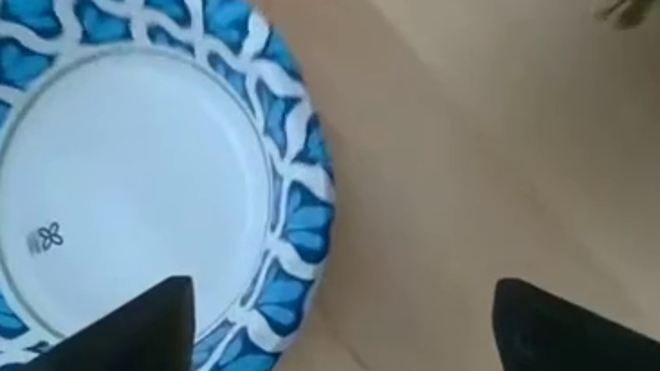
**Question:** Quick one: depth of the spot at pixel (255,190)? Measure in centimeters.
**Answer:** It's roughly 23.6cm from the lens.

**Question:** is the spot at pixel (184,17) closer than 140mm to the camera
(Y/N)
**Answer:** N

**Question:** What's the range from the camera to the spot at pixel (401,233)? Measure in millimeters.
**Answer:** Roughly 227mm from the viewpoint.

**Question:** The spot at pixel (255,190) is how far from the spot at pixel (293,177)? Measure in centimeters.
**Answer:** It's about 4.4cm.

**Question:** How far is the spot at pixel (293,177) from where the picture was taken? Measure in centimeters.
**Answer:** Depth: 19.6cm.

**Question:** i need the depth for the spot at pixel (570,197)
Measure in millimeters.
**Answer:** It's 221mm away.

